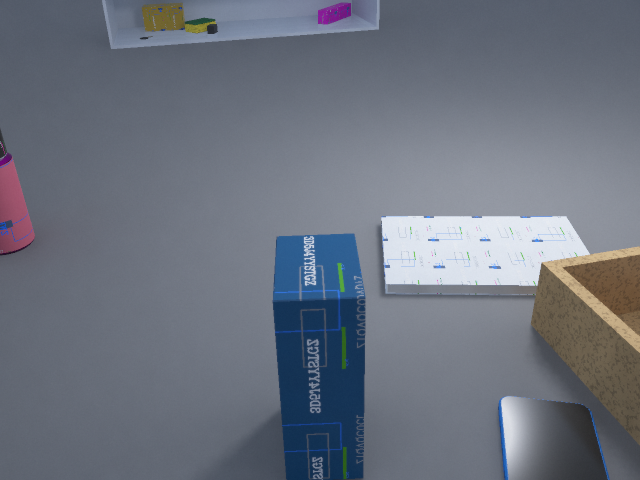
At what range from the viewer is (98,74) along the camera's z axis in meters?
1.597

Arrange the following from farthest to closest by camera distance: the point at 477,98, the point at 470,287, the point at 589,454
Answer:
the point at 477,98 > the point at 470,287 > the point at 589,454

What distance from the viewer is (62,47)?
1902 mm

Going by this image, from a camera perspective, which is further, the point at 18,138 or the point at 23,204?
the point at 18,138

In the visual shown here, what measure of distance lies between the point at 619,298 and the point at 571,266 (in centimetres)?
8.2

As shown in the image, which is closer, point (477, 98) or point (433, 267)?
point (433, 267)

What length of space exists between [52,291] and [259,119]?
637 mm

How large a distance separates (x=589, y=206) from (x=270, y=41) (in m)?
1.289

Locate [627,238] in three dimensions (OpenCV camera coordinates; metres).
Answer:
(0.393, -0.002, 0.789)

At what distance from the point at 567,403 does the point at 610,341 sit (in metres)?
0.065

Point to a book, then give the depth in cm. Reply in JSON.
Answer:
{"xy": [472, 253], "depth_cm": 73.9}

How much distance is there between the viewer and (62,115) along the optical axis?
1.300 meters

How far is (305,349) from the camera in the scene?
16.22 inches

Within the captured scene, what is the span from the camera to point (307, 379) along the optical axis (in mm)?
425

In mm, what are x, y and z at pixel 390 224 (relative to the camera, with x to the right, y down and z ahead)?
(92, -20, 809)

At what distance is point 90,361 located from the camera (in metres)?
0.606

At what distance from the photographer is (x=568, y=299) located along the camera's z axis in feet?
1.859

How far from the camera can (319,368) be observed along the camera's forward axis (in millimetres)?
420
